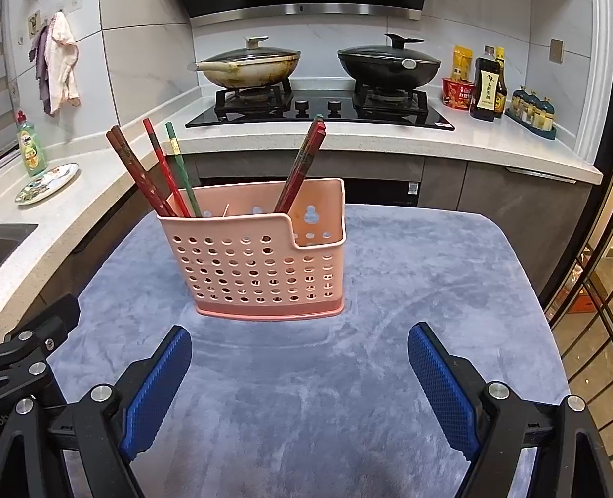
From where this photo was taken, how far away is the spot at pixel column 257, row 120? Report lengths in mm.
about 781mm

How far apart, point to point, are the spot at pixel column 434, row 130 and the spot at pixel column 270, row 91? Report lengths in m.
about 0.537m

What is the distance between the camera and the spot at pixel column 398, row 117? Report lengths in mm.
about 780mm

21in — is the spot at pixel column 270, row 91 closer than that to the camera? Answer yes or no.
no

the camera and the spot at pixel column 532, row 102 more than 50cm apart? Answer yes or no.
yes

